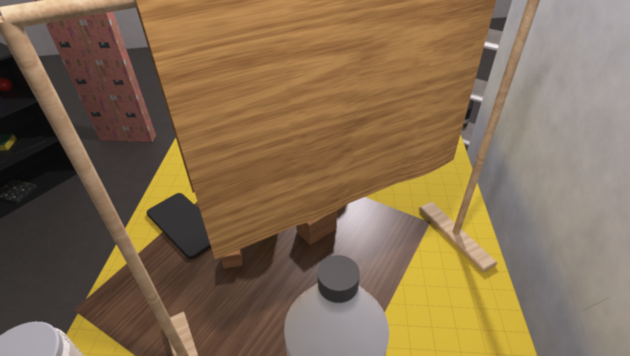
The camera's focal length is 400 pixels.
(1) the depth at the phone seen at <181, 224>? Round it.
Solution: ~73 cm
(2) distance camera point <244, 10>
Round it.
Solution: ~28 cm
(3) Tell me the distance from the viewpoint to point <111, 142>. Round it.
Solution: ~240 cm
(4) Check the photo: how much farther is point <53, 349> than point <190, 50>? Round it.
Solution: ~14 cm
